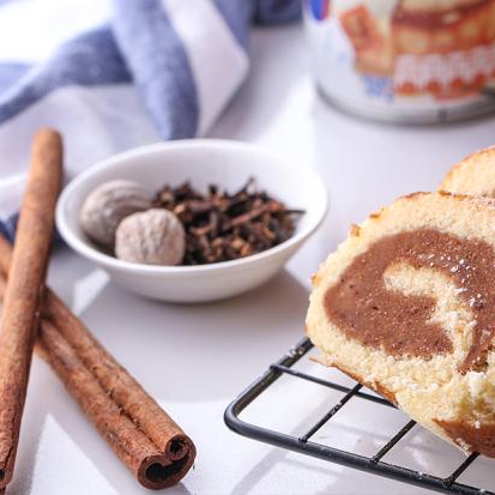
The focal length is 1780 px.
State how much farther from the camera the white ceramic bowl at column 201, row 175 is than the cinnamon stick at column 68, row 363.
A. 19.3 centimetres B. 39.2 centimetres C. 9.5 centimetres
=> C. 9.5 centimetres
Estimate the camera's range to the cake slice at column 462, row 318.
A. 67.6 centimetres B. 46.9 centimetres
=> B. 46.9 centimetres
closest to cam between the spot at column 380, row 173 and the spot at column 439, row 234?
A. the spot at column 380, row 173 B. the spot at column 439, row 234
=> B. the spot at column 439, row 234
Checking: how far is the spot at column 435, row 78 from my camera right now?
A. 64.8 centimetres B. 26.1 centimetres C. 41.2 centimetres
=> A. 64.8 centimetres
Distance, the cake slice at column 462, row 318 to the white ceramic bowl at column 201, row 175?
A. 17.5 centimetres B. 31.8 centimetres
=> A. 17.5 centimetres
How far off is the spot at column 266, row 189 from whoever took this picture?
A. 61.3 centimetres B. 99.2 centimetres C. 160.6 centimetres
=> A. 61.3 centimetres
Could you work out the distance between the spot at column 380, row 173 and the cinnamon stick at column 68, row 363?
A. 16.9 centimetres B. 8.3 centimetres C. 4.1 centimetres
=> A. 16.9 centimetres
